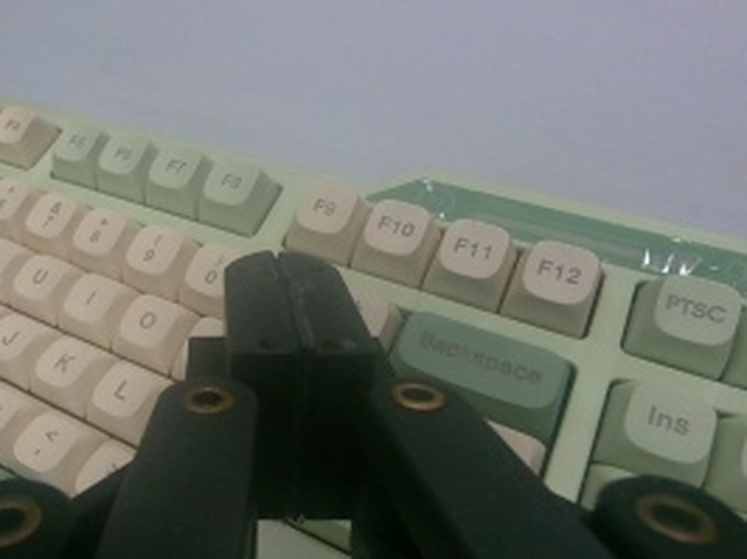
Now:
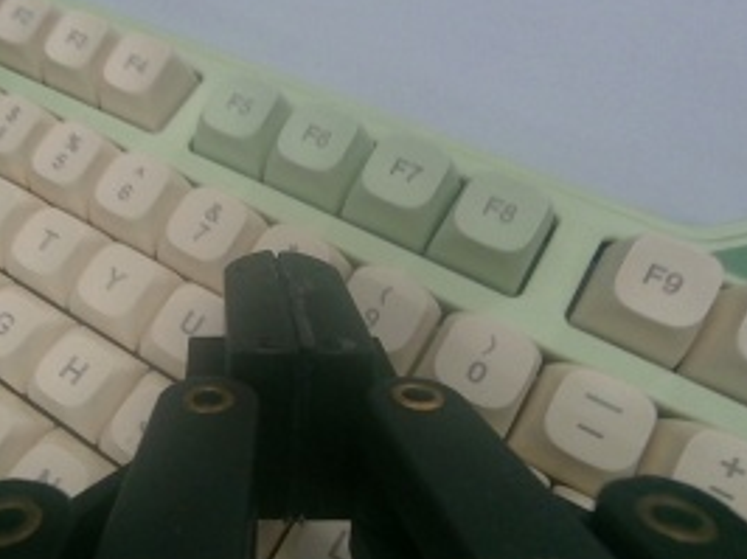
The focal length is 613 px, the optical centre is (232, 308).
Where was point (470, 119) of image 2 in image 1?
[271, 146]
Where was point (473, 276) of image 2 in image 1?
[224, 228]
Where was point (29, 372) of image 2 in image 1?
out of view
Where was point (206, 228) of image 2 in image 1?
[51, 219]
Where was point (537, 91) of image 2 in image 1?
[320, 123]
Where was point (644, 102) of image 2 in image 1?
[392, 122]
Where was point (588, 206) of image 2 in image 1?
[301, 178]
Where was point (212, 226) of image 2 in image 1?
[54, 216]
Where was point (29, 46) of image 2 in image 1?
out of view
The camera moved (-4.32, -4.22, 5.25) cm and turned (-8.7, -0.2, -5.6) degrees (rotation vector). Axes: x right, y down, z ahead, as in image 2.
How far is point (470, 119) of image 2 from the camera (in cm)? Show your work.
In image 1: (271, 146)
Lens distortion: small
Corrected for the turn = (271, 146) rotated by (8.7, 0.2, 5.6) degrees = (296, 47)
Disparity in x = 296 - 470 = -174 px
Pixels from centre = 296 - 232 = 64 px
Depth = (focal length × move right - pixels from centre × move ahead) / disparity = (613 × (-4.32) - 64 × 5.25) / (-174) = (-2648.16 - 336) / (-174) = -2984.16 / (-174) = 17.2 cm
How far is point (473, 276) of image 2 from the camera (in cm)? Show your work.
In image 1: (224, 228)
Lens distortion: small
Corrected for the turn = (224, 228) rotated by (8.7, 0.2, 5.6) degrees = (239, 130)
Disparity in x = 239 - 473 = -234 px
Pixels from centre = 239 - 232 = 7 px
Depth = (focal length × move right - pixels from centre × move ahead) / disparity = (613 × (-4.32) - 7 × 5.25) / (-234) = (-2648.16 - 36.75) / (-234) = -2684.91 / (-234) = 11.5 cm
